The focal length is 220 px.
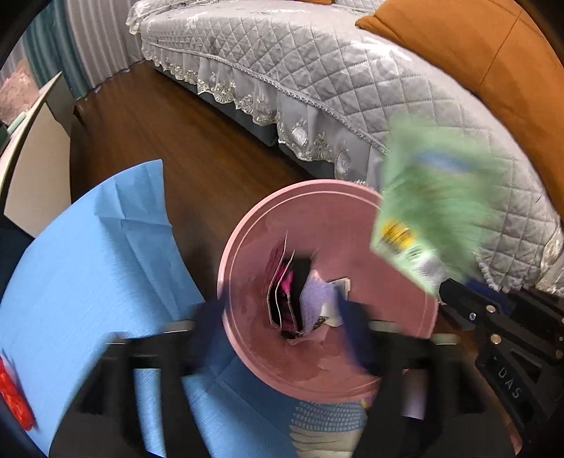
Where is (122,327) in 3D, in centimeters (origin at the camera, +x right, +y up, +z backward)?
(-14.3, -8.7, -13.9)

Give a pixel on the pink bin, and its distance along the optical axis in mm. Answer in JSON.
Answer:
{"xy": [247, 247], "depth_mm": 239}

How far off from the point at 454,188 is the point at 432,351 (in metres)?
0.10

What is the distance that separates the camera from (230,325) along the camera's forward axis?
17.9 centimetres

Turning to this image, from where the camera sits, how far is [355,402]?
0.22m

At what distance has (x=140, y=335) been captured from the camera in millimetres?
140

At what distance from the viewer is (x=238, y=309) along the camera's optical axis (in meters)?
0.21

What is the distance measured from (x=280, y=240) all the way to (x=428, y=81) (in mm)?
302

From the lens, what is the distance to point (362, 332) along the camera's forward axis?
0.249ft

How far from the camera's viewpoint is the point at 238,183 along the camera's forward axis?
59.0 centimetres

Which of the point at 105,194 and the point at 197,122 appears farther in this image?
the point at 197,122

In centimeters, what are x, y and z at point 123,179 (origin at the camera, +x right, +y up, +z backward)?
(-23.1, 7.4, -24.6)

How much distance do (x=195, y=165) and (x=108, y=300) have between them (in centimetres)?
54.7

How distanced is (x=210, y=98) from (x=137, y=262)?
64.3 centimetres

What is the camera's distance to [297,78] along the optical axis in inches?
12.47

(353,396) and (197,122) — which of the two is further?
(197,122)

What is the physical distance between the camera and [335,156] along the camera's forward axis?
1.278ft

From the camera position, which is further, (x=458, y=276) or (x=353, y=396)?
(x=353, y=396)
